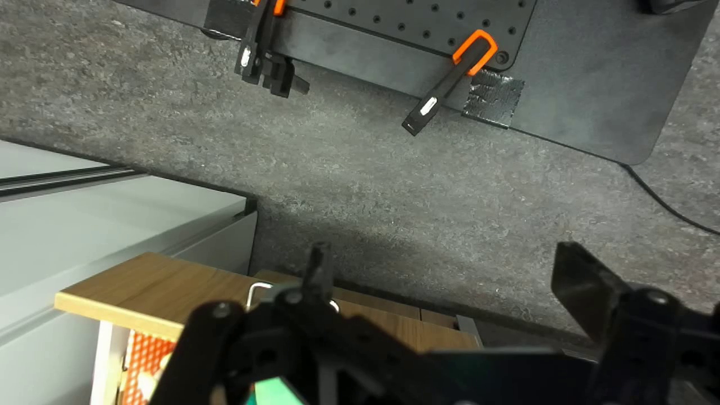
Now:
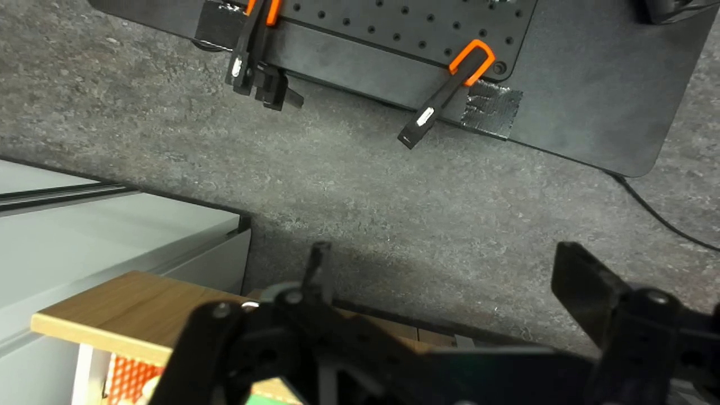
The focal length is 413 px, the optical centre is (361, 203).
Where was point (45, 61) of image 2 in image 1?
[51, 44]
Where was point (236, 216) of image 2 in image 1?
[243, 198]
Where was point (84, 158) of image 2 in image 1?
[92, 141]
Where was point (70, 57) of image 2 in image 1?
[76, 39]
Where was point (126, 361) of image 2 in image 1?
[144, 337]
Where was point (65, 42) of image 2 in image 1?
[70, 25]
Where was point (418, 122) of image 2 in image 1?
[422, 112]
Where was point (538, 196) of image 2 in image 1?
[541, 180]
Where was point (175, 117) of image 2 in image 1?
[181, 100]
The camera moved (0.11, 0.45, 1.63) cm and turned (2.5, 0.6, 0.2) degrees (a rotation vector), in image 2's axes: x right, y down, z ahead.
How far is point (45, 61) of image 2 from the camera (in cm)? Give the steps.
Same point in image 1: (51, 44)
Lens distortion: small
Without the rotation = (51, 44) rotated by (-2.5, -0.6, -0.2) degrees = (49, 64)
Shift in x = 49 - 45 = 4 px, too small to triangulate
Depth ~ 128.6 cm
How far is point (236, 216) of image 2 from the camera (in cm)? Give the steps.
Same point in image 1: (243, 198)
Lens distortion: small
Without the rotation = (243, 198) rotated by (-2.5, -0.6, -0.2) degrees = (238, 216)
Shift in x = 238 - 236 = 2 px, too small to triangulate
Depth ~ 112.6 cm
